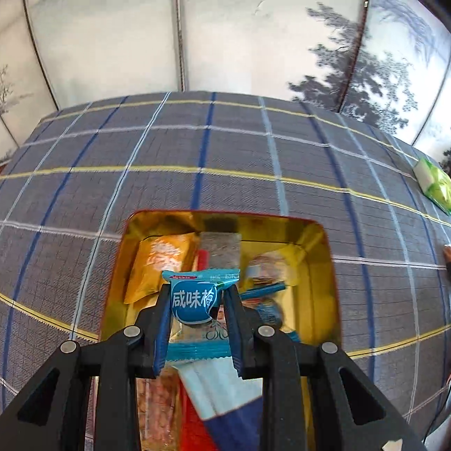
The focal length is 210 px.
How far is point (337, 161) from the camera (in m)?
0.288
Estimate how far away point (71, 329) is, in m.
0.173
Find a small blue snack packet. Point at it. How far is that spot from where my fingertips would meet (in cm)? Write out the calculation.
Where the fingertips would meet: at (199, 292), depth ≈ 13.1 cm
Small blue snack packet: at (194, 291), depth ≈ 10.8 cm
Ahead = object depth - fingertip depth = 10.8 - 13.1 = -2.3 cm
Right of the fingertips ≈ -0.3 cm
Down from the fingertips ≈ -0.6 cm
Straight-line distance = √(ahead² + right² + down²) = √((-2.3)² + (-0.3)² + (-0.6)²) = 2.4 cm
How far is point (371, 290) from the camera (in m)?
0.183
